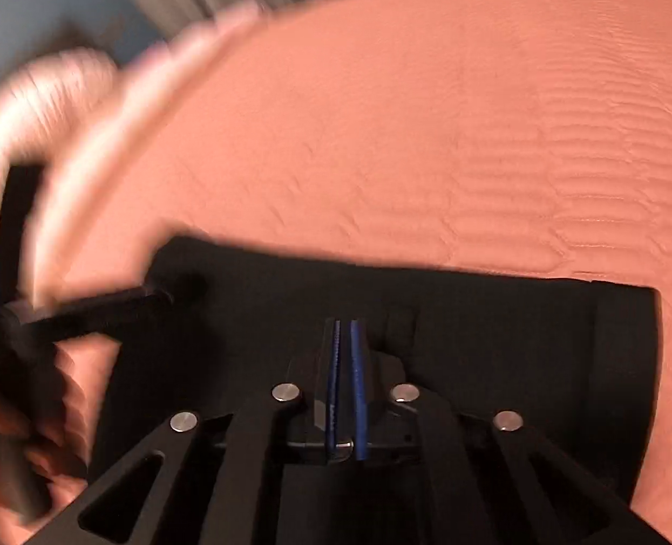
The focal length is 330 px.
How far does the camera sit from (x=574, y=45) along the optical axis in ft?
0.768

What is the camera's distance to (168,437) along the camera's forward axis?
67 mm

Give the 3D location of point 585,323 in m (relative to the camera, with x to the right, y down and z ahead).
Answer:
(0.126, 0.029, 0.133)

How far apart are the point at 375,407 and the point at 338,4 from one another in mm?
799

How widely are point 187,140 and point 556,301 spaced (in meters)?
0.533

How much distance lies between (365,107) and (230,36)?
64.0cm

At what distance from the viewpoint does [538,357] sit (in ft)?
0.449

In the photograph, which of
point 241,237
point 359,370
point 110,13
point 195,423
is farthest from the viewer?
point 110,13

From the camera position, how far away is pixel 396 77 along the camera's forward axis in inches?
12.56

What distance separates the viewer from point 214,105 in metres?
0.501

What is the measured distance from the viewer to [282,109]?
384 mm

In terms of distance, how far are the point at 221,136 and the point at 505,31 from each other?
411 mm

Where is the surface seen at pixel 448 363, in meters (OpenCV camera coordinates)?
(0.056, 0.046, 0.155)

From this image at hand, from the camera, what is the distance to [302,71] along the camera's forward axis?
423 mm

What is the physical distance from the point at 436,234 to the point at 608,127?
18.0 centimetres

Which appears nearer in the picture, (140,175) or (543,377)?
(543,377)

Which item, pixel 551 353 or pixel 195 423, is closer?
pixel 195 423

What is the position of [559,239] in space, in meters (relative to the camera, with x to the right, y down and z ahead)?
(0.138, -0.017, 0.171)

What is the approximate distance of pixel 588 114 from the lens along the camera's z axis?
195 mm

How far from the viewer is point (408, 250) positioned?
0.215 meters

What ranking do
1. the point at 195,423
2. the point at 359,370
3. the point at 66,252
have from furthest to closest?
the point at 66,252
the point at 359,370
the point at 195,423

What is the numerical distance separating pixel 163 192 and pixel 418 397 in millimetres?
447
